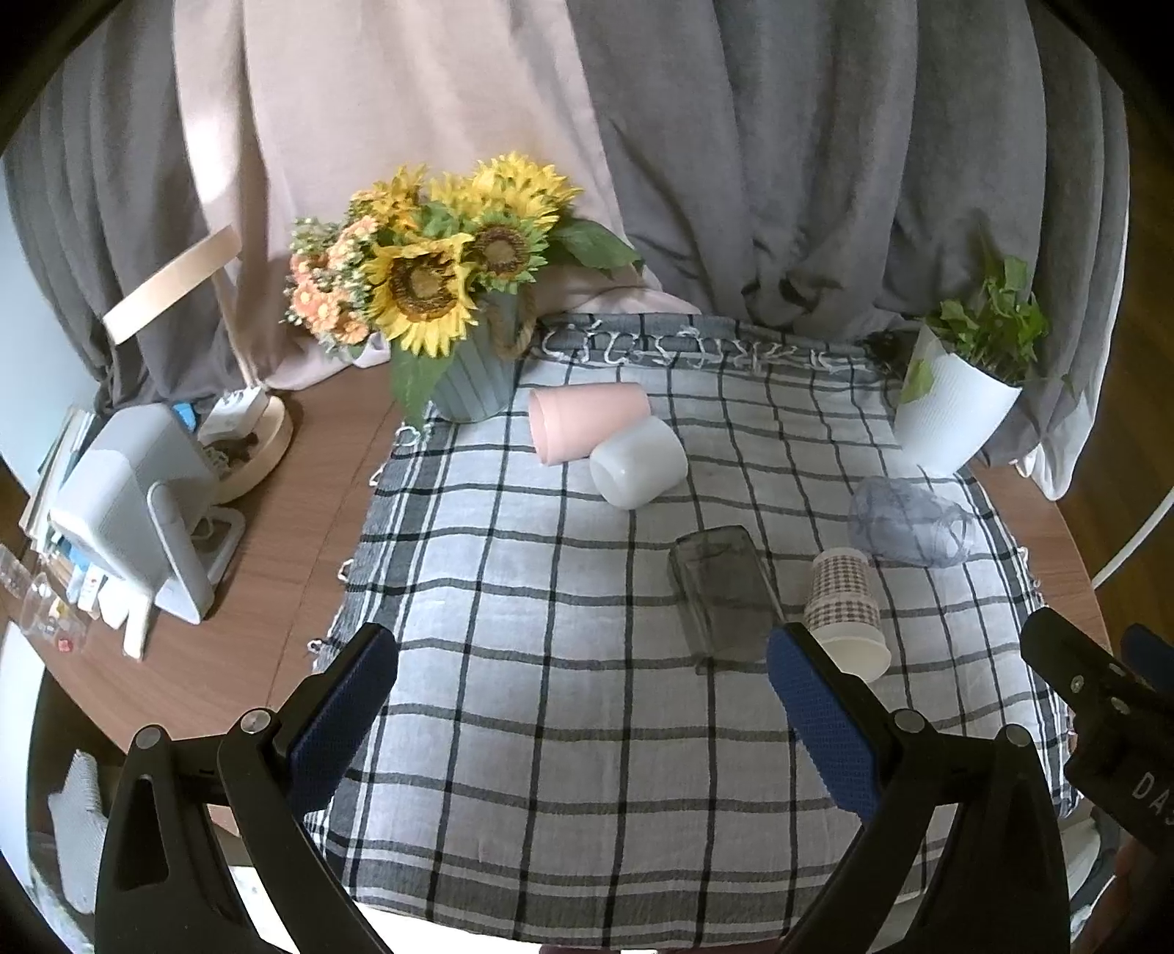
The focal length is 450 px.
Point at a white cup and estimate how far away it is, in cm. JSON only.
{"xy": [642, 459], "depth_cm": 36.8}
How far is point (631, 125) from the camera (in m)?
0.363
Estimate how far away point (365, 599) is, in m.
0.347
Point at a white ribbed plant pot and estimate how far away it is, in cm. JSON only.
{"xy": [939, 428], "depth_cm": 38.1}
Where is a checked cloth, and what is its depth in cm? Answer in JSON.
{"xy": [552, 780], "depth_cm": 25.9}
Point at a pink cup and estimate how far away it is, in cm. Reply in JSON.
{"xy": [572, 419], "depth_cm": 39.6}
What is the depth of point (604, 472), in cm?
37.5
